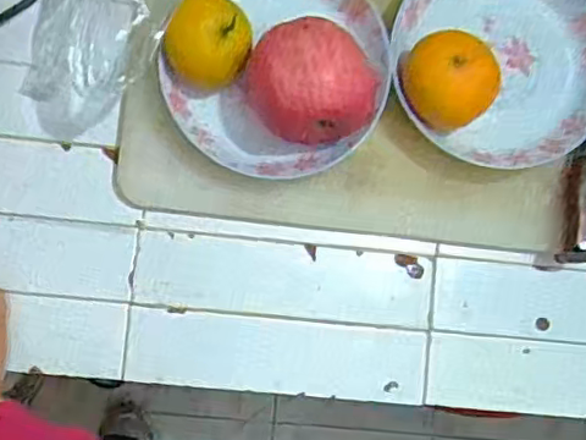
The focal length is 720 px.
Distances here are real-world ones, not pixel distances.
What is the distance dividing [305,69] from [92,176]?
193 mm

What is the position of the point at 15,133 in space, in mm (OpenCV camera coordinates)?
(-216, -67, 552)

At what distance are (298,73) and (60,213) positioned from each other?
219mm

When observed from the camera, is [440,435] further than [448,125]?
Yes

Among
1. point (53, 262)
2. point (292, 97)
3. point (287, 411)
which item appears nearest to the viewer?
point (292, 97)

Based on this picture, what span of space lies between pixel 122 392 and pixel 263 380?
733 mm

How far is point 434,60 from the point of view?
20.97 inches

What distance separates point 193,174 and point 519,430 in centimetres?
91.6

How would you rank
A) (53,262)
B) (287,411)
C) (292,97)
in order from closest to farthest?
1. (292,97)
2. (53,262)
3. (287,411)

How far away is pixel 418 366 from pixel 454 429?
743 millimetres

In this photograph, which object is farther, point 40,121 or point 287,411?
point 287,411

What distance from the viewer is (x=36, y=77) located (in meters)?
0.55

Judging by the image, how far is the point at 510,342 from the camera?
0.58m

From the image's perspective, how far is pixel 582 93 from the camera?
56.3 centimetres

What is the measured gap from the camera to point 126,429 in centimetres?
120.7

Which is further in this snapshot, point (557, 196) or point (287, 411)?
point (287, 411)

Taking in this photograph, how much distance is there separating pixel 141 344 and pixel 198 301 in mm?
55

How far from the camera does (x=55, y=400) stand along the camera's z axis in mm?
1215

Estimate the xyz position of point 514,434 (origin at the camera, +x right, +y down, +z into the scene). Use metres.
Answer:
(0.379, 0.368, 1.245)

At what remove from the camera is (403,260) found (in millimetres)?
583

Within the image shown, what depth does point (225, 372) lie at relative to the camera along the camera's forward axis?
0.56 m

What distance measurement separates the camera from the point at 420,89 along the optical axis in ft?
1.78

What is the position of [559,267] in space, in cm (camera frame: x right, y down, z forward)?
(21.1, 3.8, 58.8)
